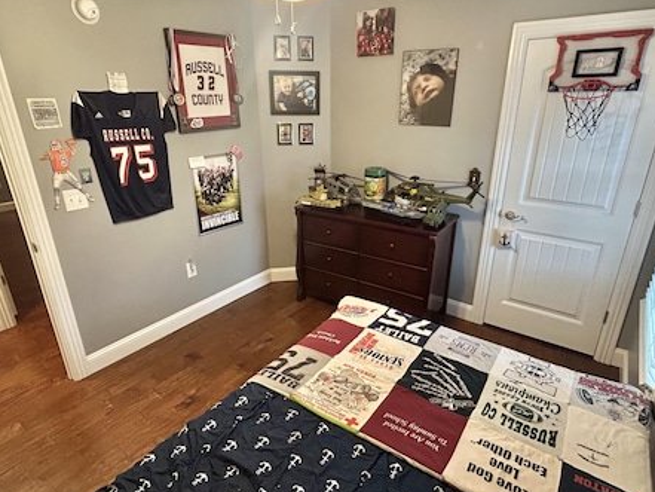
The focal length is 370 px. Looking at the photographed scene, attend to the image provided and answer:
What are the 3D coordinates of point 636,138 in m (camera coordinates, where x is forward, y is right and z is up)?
(2.06, 1.72, 0.59)

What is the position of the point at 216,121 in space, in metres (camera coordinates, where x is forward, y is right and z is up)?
(2.73, -0.81, 0.91)

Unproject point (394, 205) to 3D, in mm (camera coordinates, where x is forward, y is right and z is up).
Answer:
(2750, 497, 296)

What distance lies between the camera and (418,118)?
8.95 ft

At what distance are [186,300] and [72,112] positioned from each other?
1.48m

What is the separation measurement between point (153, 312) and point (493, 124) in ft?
8.89

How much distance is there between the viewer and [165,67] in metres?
2.40

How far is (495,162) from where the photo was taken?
8.21ft

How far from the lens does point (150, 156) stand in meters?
2.43

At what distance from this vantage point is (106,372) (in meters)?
2.43

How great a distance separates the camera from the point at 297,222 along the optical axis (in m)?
3.15

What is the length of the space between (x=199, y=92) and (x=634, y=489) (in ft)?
9.61

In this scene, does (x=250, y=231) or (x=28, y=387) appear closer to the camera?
(x=28, y=387)

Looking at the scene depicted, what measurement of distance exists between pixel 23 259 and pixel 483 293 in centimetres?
451

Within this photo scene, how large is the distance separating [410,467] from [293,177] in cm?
254

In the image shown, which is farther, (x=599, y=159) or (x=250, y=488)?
(x=599, y=159)

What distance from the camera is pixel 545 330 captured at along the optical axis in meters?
2.62

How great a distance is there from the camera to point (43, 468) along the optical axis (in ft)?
5.89

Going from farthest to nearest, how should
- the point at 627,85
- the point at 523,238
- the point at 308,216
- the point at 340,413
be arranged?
the point at 308,216 → the point at 523,238 → the point at 627,85 → the point at 340,413

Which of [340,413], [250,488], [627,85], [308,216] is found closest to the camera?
[250,488]

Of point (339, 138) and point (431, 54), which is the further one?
point (339, 138)

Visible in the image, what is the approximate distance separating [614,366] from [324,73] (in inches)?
116

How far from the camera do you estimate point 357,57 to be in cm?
285
